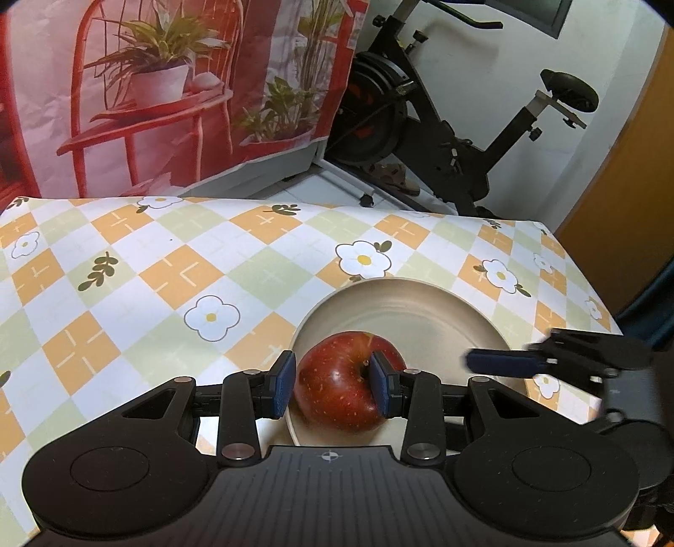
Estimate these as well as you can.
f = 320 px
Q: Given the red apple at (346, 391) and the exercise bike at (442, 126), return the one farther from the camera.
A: The exercise bike
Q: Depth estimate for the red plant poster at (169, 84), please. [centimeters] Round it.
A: 52 cm
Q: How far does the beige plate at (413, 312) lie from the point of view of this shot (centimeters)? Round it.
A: 27 cm
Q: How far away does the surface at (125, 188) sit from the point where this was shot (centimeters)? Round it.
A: 60 cm
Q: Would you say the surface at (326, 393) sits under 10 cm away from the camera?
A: No
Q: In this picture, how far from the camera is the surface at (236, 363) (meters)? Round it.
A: 0.21 m
